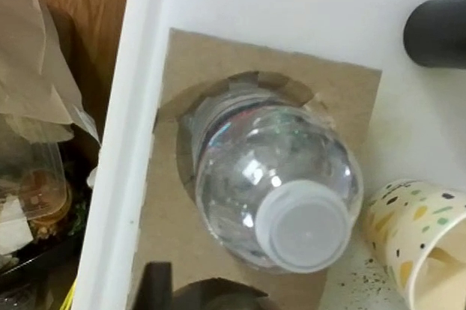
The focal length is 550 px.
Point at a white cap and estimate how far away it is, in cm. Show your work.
Position in the image: (304, 225)
Endpoints: (261, 247), (345, 205)
Span in pixels = √((345 − 261)² + (247 − 205)²) = 94 px
Real span ≈ 2.8 cm
Depth = focal length × real span ÷ span in pixels = 550 × 2.8 ÷ 94 = 16.4 cm
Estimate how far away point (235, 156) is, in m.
0.196
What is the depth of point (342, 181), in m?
0.196
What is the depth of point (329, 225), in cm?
16.7
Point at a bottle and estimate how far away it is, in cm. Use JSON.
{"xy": [278, 191], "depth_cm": 17.3}
